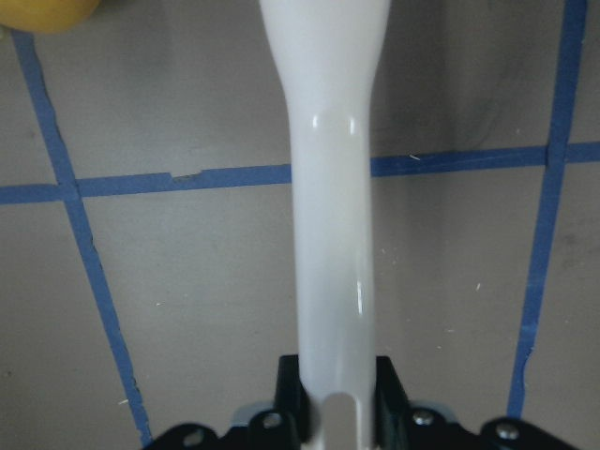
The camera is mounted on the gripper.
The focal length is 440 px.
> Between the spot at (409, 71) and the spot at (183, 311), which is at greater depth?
The spot at (183, 311)
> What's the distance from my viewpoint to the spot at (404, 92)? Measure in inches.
About 7.8 inches
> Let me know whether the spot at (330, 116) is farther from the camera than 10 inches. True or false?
False
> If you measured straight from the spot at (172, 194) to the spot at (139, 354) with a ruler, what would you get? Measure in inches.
About 4.4 inches
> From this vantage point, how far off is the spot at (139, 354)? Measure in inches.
About 10.6 inches
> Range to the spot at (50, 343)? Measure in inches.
About 10.5 inches
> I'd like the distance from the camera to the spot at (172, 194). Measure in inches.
About 8.8 inches
